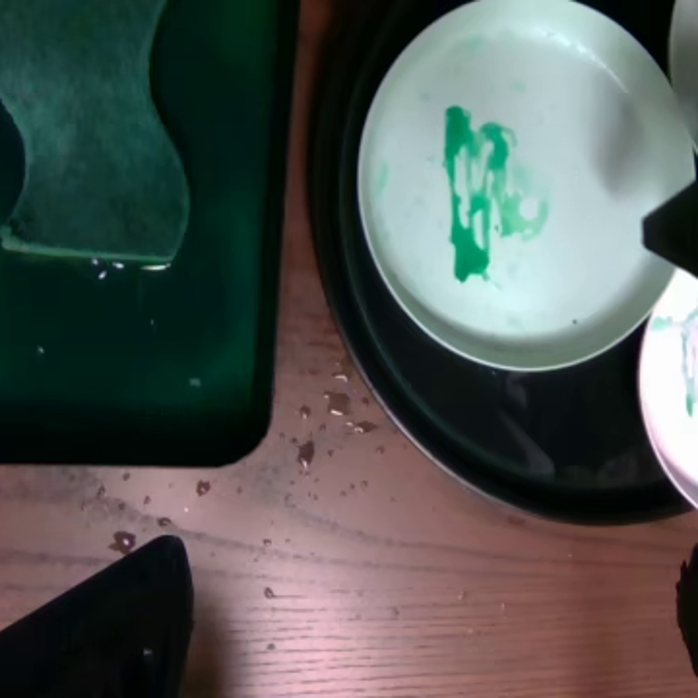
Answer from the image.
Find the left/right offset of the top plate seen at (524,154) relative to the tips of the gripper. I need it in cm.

right: 4 centimeters

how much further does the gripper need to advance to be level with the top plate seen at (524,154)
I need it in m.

approximately 0.27 meters

